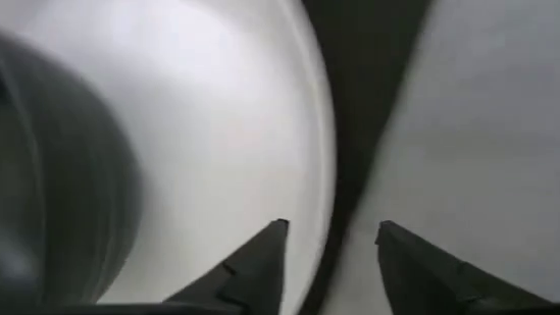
The forward distance from the fingertips along the tool axis to the napkin @ x=513, y=133 is 0.027m.
Relative to the gripper, the napkin @ x=513, y=133 is on the right.
